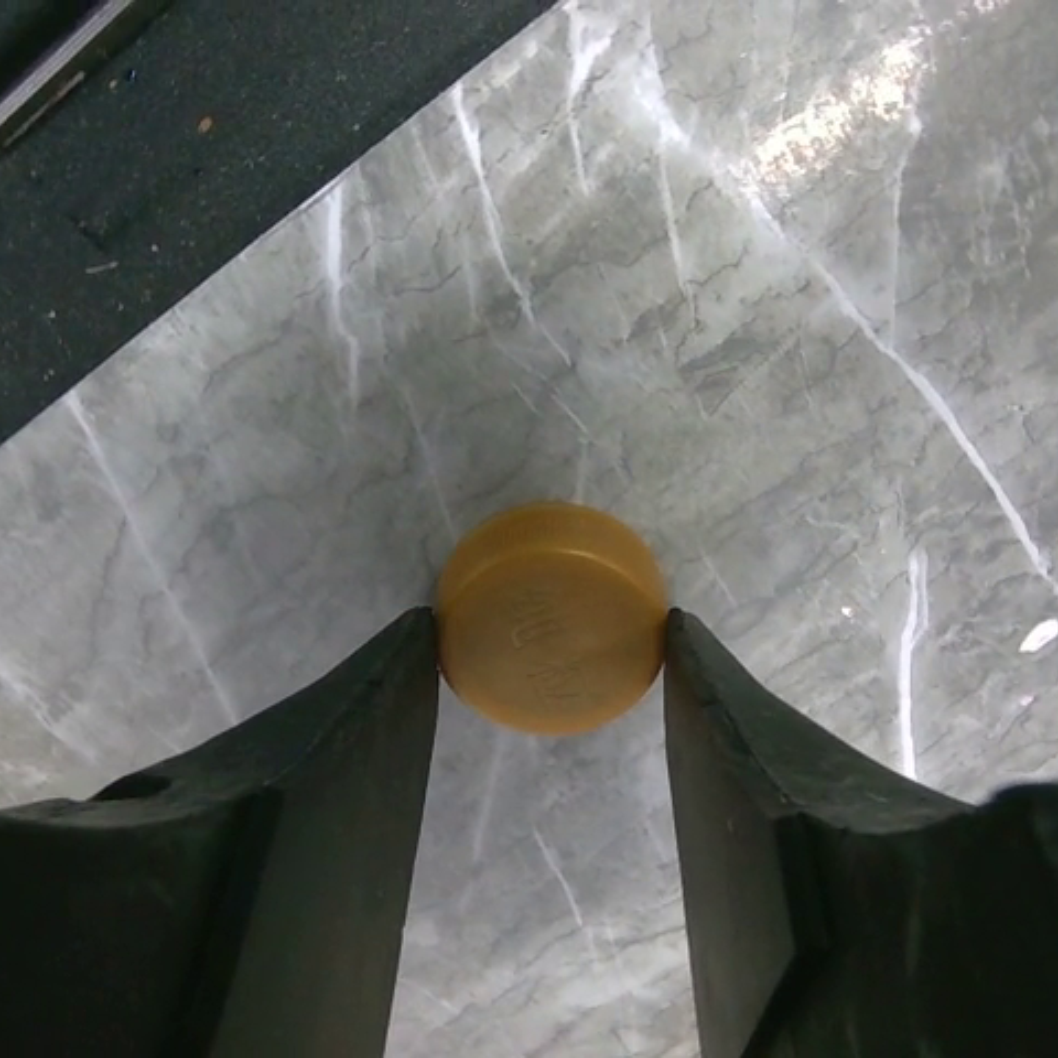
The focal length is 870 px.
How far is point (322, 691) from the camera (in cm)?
10.4
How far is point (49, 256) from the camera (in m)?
0.13
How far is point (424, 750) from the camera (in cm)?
13.4
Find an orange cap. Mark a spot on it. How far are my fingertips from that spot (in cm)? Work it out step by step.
Where the fingertips would meet: pixel (547, 631), depth ≈ 14.9 cm
Orange cap: pixel (549, 607), depth ≈ 13.8 cm
Ahead = object depth − fingertip depth = 13.8 − 14.9 = -1.1 cm
Right of the fingertips ≈ 0.1 cm
Down from the fingertips ≈ -0.5 cm
Distance = √(ahead² + right² + down²) = √((-1.1)² + 0.1² + (-0.5)²) = 1.2 cm
